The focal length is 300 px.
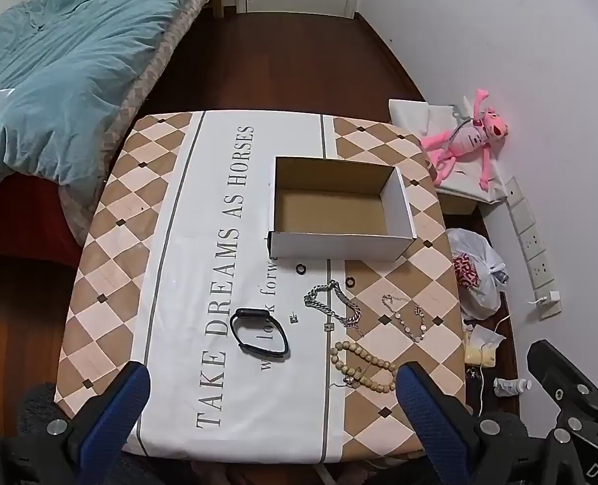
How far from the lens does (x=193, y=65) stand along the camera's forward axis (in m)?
1.410

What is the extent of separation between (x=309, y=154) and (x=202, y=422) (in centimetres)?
43.7

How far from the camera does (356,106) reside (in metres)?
1.334

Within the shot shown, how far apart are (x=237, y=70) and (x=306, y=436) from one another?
5.352 ft

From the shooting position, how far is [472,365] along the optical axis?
732 millimetres

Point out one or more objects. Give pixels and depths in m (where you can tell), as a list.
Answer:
- table [171,286]: 0.365 m
- black band [260,335]
- silver chain [333,305]
- teal duvet [25,90]
- pink plush toy [472,137]: 0.843 m
- thin stone bracelet [406,318]

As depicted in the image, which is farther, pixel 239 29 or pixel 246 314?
pixel 239 29

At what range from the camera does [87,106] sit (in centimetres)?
39.9

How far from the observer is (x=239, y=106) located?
48.85 inches

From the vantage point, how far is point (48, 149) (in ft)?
1.162

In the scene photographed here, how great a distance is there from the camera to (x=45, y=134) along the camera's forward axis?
1.126 ft

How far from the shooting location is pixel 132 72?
1.767 feet

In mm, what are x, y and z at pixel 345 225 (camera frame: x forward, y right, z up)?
(436, 68, 26)

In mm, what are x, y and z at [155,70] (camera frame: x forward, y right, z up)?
(668, -382, 495)

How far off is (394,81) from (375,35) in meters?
0.567

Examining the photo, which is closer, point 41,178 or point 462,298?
point 41,178

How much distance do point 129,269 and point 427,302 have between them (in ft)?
1.389

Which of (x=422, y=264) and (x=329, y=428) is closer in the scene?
(x=329, y=428)
